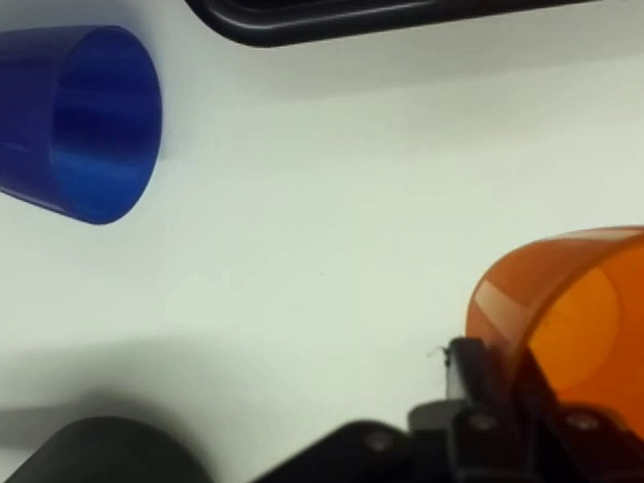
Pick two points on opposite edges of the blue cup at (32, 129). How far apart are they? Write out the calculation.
Real span ≈ 6.3 cm
Endpoints: (32, 30), (32, 203)
Span in the image = 203 - 30 = 173 px
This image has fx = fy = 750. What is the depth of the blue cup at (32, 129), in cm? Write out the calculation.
Depth = focal length * real span / span in the image = 750 * 6.3 / 173 = 27.3 cm
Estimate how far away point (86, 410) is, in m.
0.40
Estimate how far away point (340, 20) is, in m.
0.28
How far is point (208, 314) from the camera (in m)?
0.37
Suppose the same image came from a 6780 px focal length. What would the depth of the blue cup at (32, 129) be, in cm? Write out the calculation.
Depth = focal length * real span / span in the image = 6780 * 6.3 / 173 = 246.9 cm
